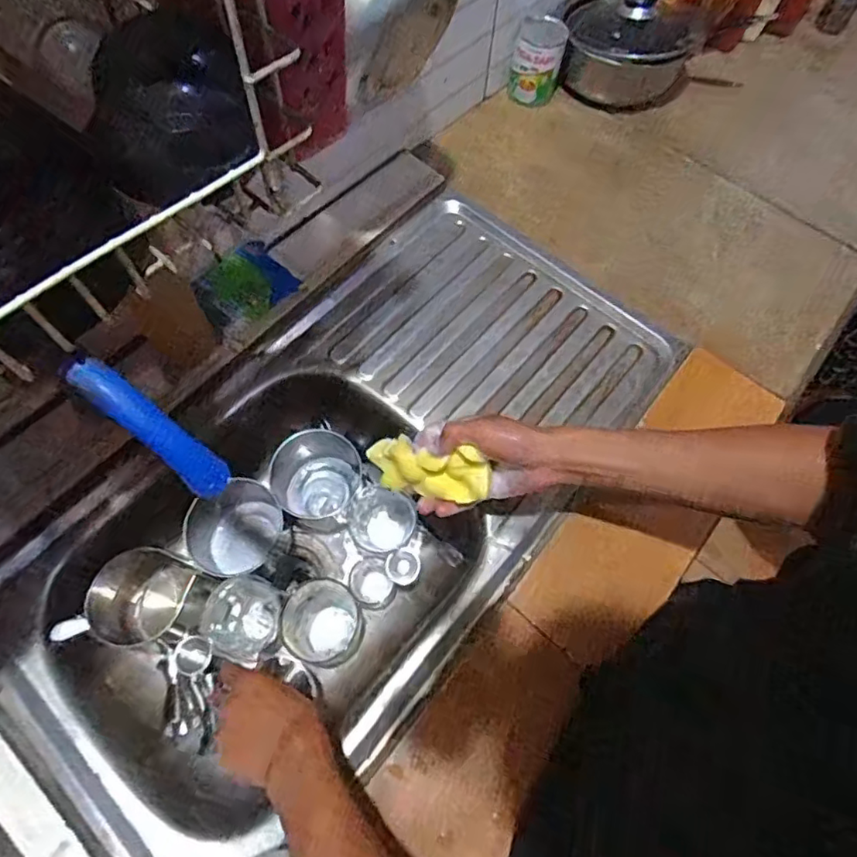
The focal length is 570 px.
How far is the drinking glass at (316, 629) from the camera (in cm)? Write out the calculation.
Endpoints: (321, 578), (321, 668)
Actual span ≈ 10.0 cm
Apparent span = 668 - 578 = 90 px
Distance = focal length * actual span / apparent span = 570 * 10.0 / 90 = 63.3 cm
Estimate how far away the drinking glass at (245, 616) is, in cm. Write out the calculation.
Endpoints: (247, 575), (247, 668)
Actual span ≈ 10.3 cm
Apparent span = 668 - 575 = 93 px
Distance = focal length * actual span / apparent span = 570 * 10.3 / 93 = 63.1 cm
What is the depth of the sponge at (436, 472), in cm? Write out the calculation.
Endpoints: (365, 456), (493, 475)
Actual span ≈ 12.2 cm
Apparent span = sqrt((493 - 365)^2 + (475 - 456)^2) = 129 px
Distance = focal length * actual span / apparent span = 570 * 12.2 / 129 = 53.9 cm
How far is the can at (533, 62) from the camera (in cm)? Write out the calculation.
Endpoints: (549, 15), (525, 107)
Actual span ≈ 14.8 cm
Apparent span = sqrt((549 - 525)^2 + (107 - 15)^2) = 95 px
Distance = focal length * actual span / apparent span = 570 * 14.8 / 95 = 88.8 cm
